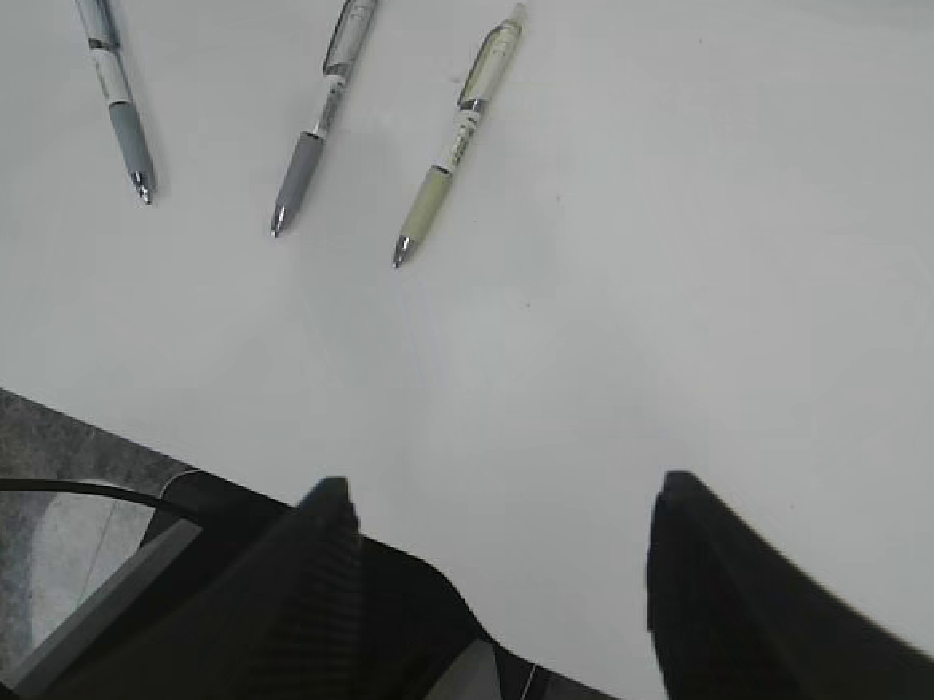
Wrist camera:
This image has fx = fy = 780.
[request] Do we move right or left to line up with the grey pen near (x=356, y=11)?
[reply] Left
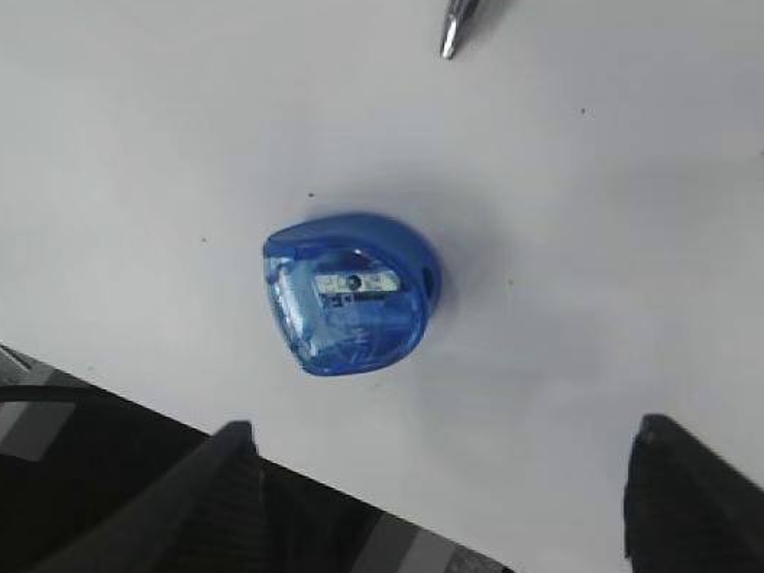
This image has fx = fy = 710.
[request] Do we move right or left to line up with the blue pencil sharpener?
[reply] Left
